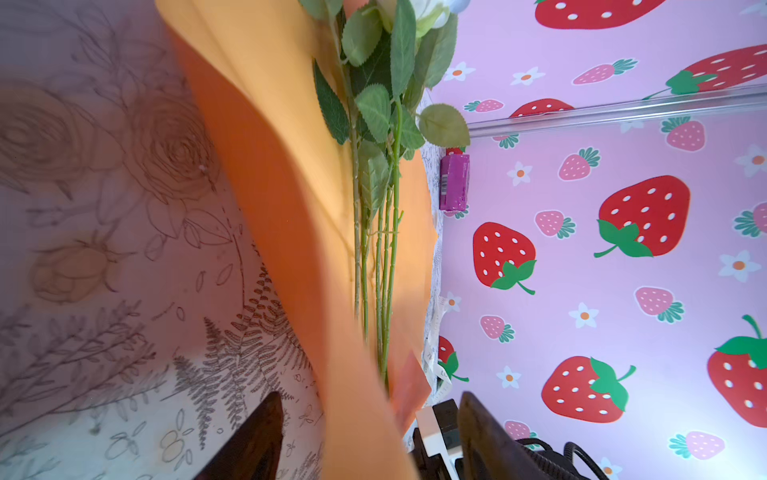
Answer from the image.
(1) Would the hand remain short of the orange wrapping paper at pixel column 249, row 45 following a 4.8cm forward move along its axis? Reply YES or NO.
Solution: YES
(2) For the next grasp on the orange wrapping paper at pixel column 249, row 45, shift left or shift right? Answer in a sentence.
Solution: The lateral correction needed for the orange wrapping paper at pixel column 249, row 45 is to the left.
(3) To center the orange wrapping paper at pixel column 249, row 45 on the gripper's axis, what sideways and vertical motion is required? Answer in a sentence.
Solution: The in-plane displacement from the gripper axis to the orange wrapping paper at pixel column 249, row 45 amounts to 6.5cm left and 11.6cm up.
